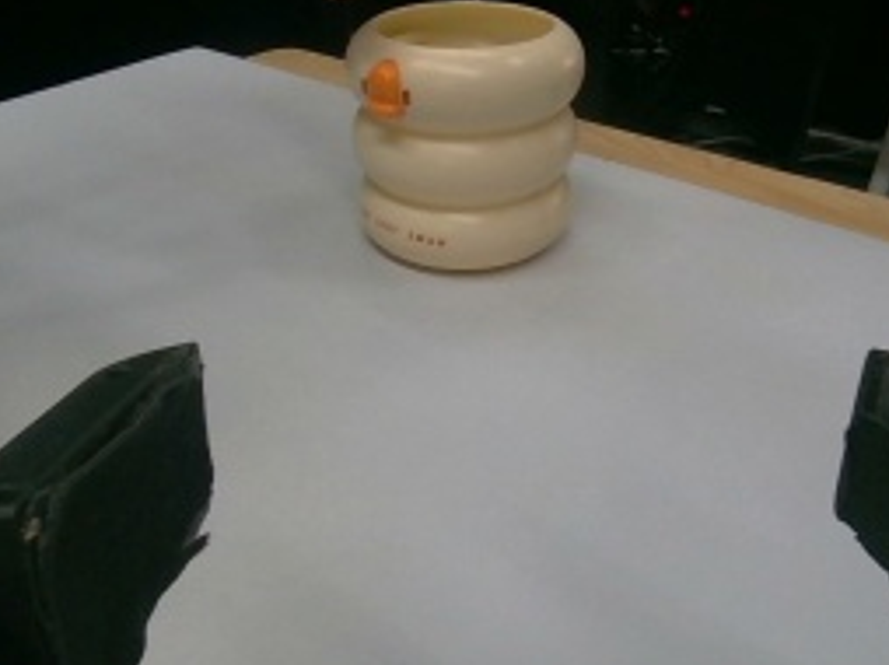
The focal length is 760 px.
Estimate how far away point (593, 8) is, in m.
1.639
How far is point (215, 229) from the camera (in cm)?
38.5
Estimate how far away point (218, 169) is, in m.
0.445
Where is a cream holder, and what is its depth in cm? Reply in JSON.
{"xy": [467, 68], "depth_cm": 29.0}
